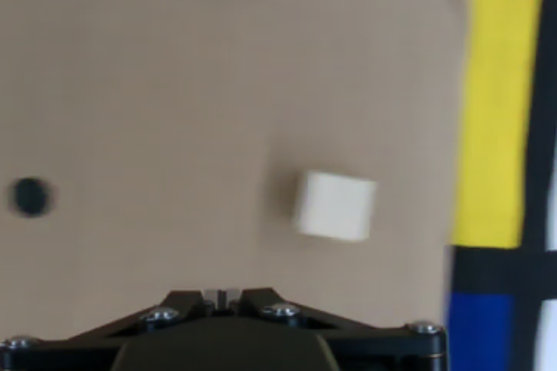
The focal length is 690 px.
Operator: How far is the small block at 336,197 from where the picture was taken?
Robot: around 357 millimeters
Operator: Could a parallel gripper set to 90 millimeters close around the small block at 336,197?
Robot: yep
